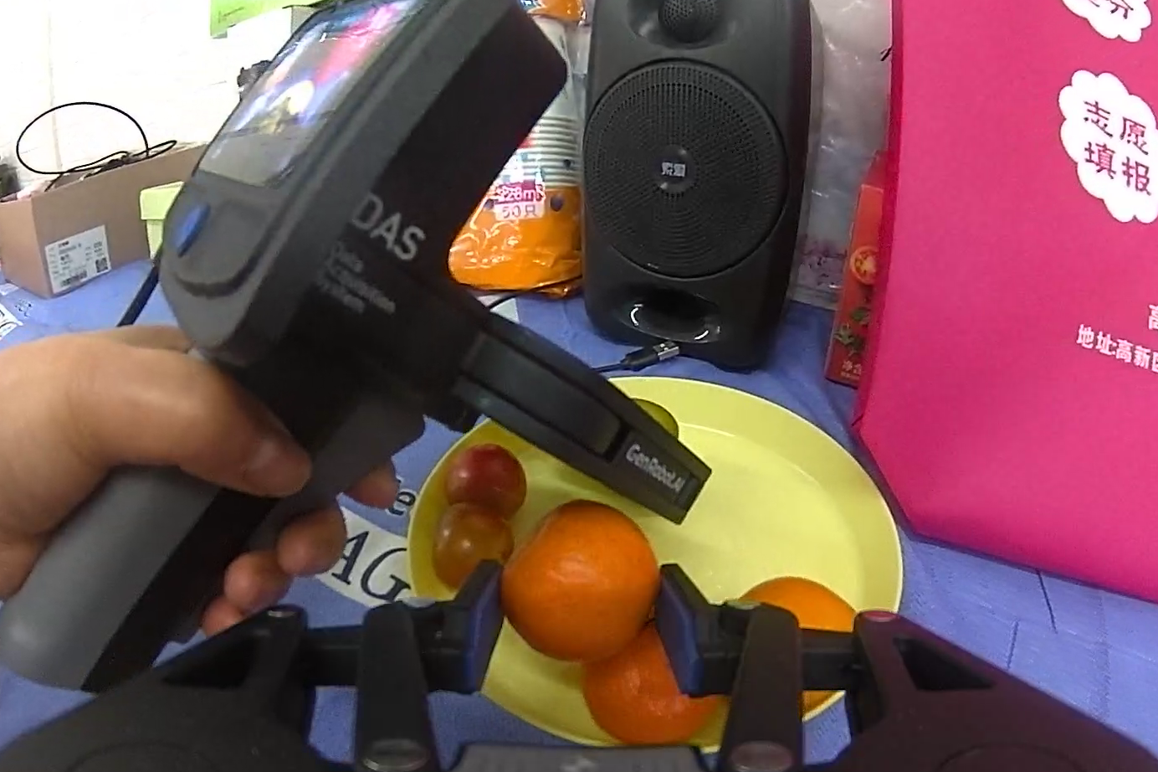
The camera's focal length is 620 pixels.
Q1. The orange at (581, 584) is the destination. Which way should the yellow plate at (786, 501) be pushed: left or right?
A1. left

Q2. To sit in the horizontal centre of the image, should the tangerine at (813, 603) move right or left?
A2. left

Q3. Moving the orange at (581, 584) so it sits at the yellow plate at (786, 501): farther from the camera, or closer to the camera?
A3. farther

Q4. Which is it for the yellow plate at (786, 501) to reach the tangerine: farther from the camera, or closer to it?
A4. closer

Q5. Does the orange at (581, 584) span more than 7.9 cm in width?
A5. no

